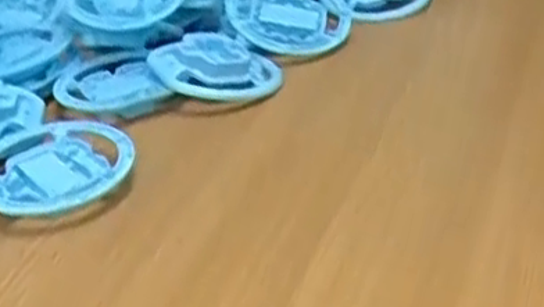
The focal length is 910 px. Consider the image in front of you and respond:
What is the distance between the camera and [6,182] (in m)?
0.609

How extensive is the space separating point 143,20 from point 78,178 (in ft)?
0.583

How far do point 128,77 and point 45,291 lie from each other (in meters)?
0.258

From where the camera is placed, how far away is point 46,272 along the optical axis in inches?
21.07

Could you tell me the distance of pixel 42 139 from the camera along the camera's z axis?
649 mm

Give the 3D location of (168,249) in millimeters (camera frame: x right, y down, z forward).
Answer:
(-61, 57, 544)

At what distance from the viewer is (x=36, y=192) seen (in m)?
0.597

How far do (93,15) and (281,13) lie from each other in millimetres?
157

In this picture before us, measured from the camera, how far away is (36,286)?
20.61 inches

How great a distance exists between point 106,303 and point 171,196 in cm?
13.8

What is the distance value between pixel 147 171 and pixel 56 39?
7.74 inches

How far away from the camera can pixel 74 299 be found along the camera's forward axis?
51.1 cm

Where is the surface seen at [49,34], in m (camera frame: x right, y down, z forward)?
(-0.188, -0.101, 0.789)

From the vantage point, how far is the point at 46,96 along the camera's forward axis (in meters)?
0.718

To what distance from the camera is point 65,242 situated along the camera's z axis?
0.563 meters

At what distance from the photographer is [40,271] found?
53.6 centimetres

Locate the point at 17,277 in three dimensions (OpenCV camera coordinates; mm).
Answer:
(-147, 71, 534)

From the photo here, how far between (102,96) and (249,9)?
0.155 meters
